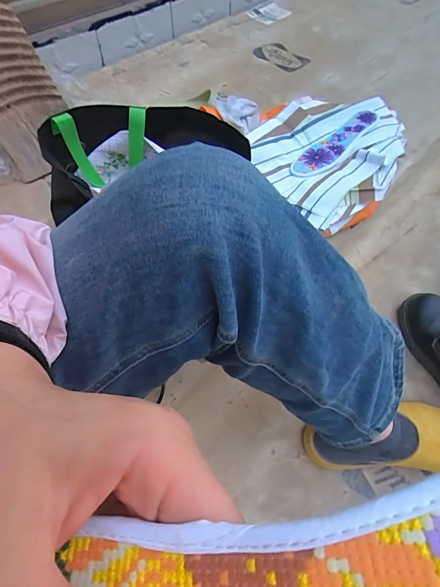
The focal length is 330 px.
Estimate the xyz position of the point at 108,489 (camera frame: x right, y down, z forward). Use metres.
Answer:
(-0.032, 0.056, 0.096)

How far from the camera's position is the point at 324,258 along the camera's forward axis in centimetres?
27.3

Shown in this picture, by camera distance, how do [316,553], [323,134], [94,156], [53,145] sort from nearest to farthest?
[316,553] → [53,145] → [94,156] → [323,134]

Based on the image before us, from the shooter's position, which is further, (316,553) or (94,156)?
(94,156)

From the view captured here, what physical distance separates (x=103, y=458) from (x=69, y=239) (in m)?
0.174

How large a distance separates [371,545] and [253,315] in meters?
0.169

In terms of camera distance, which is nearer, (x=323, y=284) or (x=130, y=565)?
(x=130, y=565)

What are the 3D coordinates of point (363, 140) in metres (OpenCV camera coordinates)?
(0.301, -0.319, 0.695)

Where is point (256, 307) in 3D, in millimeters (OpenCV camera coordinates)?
(26, 10, 235)

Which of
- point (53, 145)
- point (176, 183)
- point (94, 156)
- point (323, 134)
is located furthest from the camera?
point (323, 134)

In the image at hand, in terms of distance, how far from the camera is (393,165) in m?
0.670

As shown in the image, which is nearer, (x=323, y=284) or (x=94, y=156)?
(x=323, y=284)

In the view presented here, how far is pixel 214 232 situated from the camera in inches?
7.75

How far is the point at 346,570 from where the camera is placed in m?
0.077

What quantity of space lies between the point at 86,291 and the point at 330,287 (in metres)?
0.200

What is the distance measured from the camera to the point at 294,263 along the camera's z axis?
0.244 metres

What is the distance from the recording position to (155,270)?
0.208 meters

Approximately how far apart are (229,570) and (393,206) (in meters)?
0.926

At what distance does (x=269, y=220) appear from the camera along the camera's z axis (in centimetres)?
22.0

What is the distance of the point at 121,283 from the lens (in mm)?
211

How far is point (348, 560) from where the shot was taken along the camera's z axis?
77 mm

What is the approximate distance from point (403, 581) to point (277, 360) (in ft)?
0.749

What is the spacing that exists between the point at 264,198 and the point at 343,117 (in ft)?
2.181
